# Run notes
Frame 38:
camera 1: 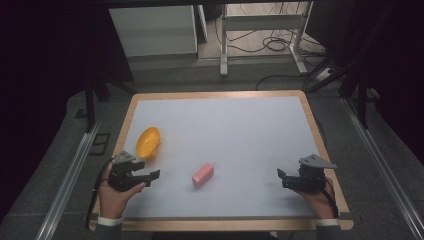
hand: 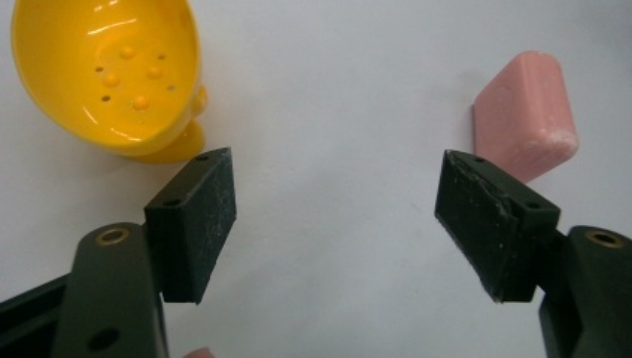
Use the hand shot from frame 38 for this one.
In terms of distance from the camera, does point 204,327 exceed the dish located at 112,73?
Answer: no
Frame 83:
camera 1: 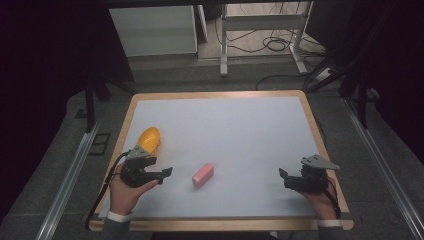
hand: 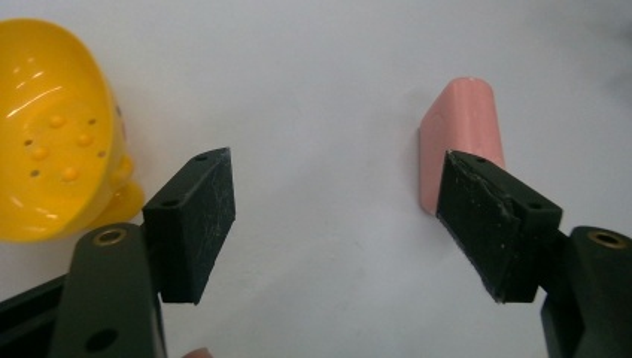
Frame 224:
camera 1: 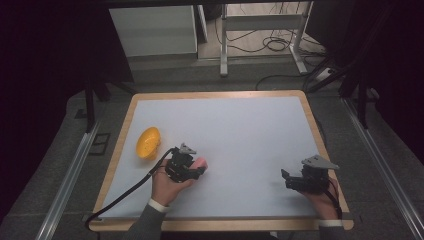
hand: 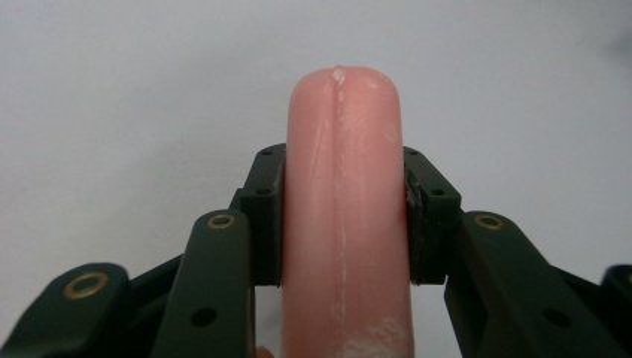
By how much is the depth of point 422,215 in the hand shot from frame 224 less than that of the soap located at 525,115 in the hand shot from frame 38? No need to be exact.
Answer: 0.10 meters
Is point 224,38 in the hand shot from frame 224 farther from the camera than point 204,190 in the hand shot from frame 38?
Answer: yes
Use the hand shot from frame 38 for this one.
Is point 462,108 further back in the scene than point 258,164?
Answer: yes
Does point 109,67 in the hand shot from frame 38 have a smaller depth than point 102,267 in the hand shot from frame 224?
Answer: no
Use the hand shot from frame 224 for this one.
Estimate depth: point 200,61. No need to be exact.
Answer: 0.17 meters
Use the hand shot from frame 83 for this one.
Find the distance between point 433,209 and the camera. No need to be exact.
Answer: 0.20 meters
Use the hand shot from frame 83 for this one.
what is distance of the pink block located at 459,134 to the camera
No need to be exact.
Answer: 0.18 meters
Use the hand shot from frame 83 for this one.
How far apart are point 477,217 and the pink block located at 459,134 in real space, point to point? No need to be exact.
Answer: 0.10 meters
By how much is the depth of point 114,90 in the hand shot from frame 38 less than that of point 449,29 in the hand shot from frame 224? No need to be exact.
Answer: 0.04 meters
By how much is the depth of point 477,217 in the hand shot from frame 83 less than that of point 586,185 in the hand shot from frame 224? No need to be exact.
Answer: 0.09 meters
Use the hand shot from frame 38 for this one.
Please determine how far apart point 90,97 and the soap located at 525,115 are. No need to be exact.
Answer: 0.23 meters
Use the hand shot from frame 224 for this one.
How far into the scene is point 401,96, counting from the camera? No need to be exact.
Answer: 0.18 meters
